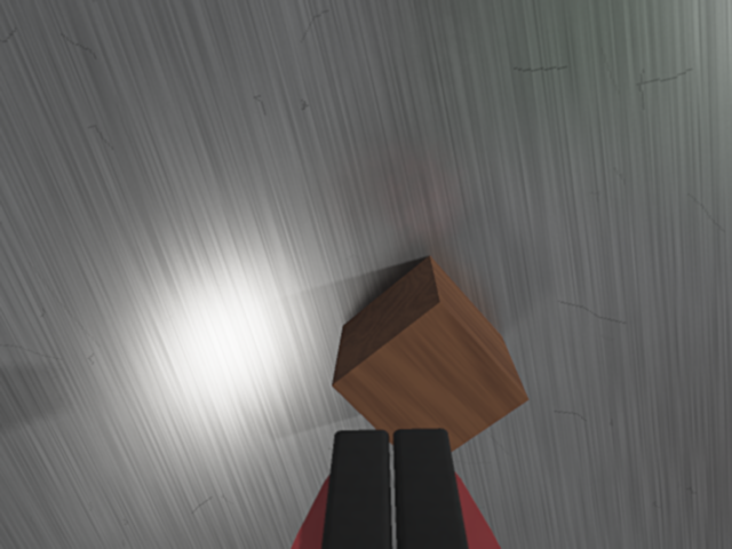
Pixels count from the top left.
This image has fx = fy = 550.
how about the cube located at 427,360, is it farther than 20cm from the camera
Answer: No
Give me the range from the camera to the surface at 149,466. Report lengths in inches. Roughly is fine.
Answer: Approx. 8in
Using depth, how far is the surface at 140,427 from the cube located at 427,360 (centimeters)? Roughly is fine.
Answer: Approx. 12cm
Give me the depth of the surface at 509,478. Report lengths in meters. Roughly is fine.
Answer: Approx. 0.20m
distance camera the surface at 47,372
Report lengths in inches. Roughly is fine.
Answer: Approx. 8in
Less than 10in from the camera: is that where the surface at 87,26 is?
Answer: Yes
